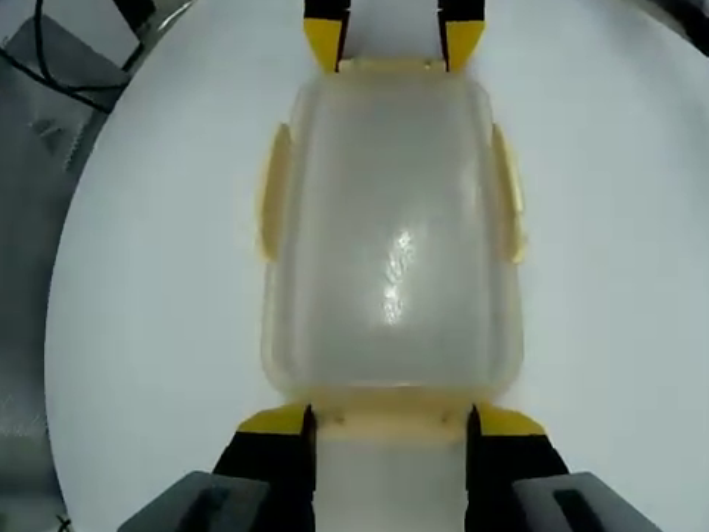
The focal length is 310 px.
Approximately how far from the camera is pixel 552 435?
0.109m

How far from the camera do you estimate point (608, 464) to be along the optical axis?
0.321 feet

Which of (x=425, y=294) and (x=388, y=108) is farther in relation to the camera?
(x=388, y=108)

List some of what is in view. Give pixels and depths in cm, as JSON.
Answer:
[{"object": "container", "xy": [389, 243], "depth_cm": 13.7}]

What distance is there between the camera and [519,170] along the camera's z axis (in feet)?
0.469

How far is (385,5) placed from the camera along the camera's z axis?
19.3 centimetres

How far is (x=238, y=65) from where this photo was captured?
188mm

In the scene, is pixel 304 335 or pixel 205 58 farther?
pixel 205 58

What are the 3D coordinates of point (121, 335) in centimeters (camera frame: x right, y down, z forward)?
(-14.2, 4.0, 14.7)

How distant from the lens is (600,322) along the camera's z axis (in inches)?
4.68

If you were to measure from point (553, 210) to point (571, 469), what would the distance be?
0.136 metres

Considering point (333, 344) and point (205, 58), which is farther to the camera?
point (205, 58)

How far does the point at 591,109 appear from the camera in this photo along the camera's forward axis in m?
0.149

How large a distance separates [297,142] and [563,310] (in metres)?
0.160

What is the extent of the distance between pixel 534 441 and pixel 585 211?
12.7 cm

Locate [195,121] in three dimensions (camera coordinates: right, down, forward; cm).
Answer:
(-11.1, -9.8, 17.8)

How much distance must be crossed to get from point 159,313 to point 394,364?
0.127 meters

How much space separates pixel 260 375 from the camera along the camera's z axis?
13.3 cm
